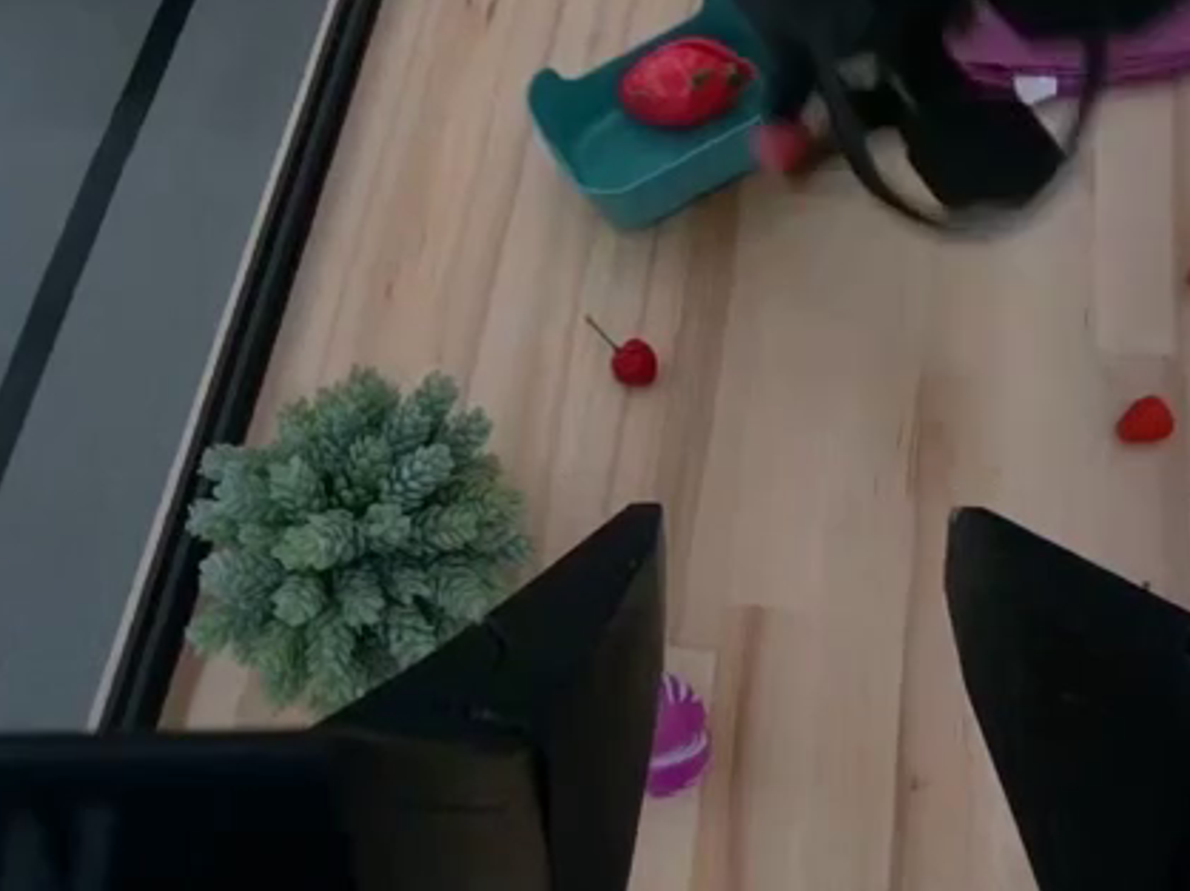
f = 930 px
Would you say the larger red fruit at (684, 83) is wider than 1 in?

yes

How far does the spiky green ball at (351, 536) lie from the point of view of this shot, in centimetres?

36.9 cm

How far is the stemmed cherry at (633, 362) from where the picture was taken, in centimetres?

50.6 cm

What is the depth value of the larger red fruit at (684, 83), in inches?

21.3 in

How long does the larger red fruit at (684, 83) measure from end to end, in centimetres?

7.4 cm

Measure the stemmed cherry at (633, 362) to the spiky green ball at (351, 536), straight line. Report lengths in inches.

7.3 in

